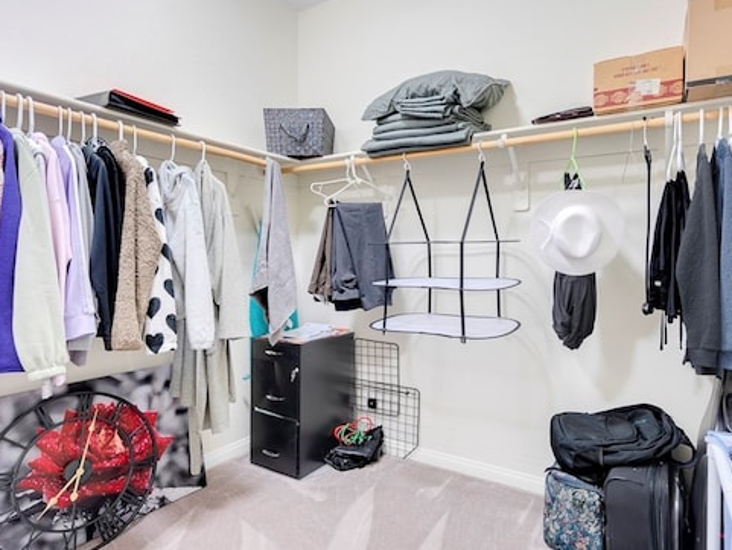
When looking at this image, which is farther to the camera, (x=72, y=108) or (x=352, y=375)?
(x=352, y=375)

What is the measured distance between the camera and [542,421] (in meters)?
2.21

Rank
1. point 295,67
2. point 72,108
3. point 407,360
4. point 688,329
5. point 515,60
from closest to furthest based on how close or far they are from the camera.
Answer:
point 688,329 < point 72,108 < point 515,60 < point 407,360 < point 295,67

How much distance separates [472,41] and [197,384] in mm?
2232

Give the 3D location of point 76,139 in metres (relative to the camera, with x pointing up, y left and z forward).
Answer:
(0.59, 1.25, 2.06)

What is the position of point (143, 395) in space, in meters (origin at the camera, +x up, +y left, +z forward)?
(-0.58, 1.06, 2.25)

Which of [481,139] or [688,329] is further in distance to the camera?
[481,139]

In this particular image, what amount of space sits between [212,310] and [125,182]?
58cm

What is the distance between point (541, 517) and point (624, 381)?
73 cm

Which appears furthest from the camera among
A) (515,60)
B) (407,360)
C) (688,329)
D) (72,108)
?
(407,360)

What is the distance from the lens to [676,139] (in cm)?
161

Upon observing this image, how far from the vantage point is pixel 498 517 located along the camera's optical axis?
202 cm

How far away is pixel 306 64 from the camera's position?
3.13 meters

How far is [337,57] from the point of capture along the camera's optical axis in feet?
9.72

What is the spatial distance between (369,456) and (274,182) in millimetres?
1596

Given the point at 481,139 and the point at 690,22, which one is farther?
the point at 481,139

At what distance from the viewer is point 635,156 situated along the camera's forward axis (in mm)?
1951

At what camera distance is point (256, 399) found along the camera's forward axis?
8.62ft

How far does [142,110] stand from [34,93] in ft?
1.18

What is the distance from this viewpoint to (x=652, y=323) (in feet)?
6.32

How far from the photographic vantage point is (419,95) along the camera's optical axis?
2272 mm

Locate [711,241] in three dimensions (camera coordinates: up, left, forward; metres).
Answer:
(0.11, -1.10, 1.35)

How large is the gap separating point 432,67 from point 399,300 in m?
1.35
